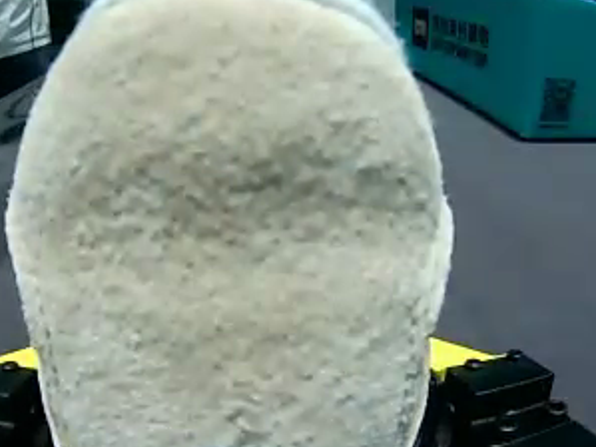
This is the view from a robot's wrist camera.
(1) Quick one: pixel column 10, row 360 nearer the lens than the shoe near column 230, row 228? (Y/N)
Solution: N
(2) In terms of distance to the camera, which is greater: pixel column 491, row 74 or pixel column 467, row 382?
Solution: pixel column 491, row 74
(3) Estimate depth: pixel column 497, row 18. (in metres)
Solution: about 0.350 m
